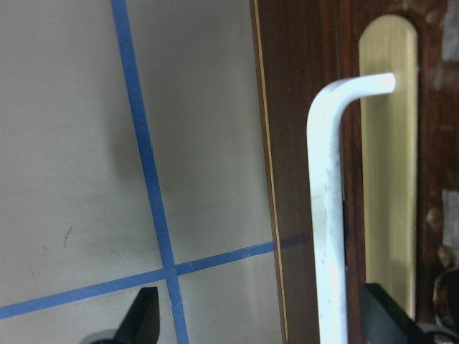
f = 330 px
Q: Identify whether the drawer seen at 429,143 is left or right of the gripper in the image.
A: right
